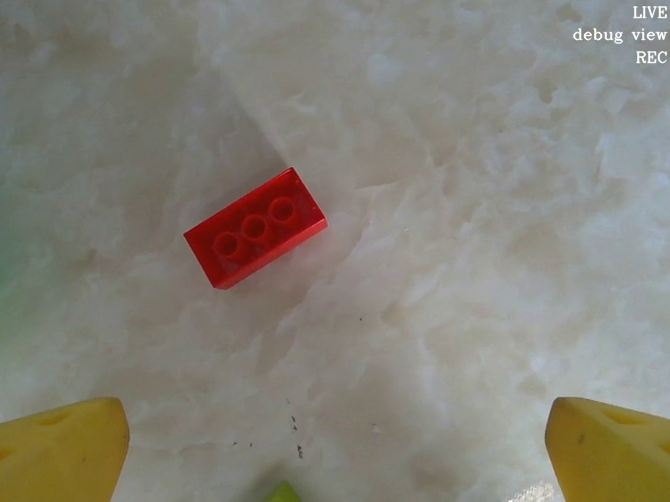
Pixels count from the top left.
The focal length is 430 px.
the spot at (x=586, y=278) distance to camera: 21.9 cm
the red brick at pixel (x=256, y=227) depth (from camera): 21.3 cm
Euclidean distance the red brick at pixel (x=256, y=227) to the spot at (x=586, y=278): 17.1 cm
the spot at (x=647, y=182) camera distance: 22.5 cm
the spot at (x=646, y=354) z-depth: 21.1 cm
